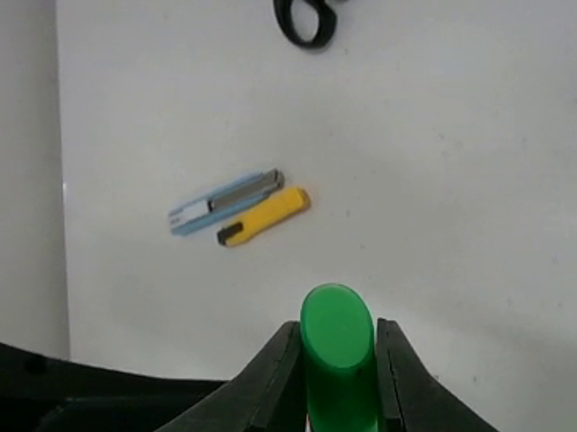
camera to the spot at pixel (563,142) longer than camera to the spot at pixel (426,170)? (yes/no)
No.
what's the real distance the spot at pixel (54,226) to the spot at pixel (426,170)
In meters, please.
0.56 metres.
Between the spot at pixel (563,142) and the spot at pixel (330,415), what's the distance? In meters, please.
0.15 metres.
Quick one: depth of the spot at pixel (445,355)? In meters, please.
0.28 metres.
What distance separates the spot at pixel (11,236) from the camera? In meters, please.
0.71 metres.
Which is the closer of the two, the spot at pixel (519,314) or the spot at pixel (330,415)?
The spot at pixel (330,415).
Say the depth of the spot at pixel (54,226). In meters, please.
0.74 metres.
